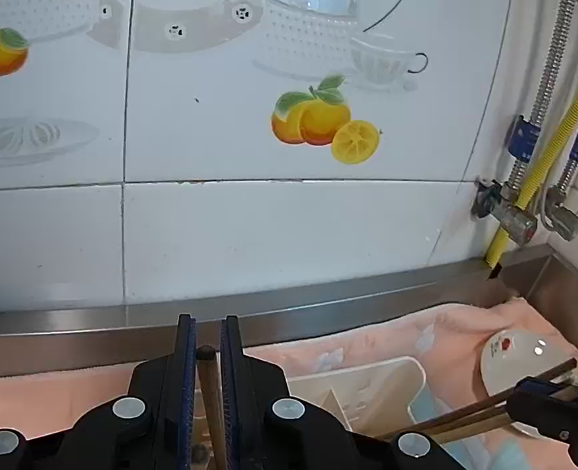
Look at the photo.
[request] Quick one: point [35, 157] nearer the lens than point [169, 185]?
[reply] Yep.
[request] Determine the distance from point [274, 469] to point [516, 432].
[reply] 0.489 meters.
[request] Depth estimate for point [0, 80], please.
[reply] 0.178 meters.
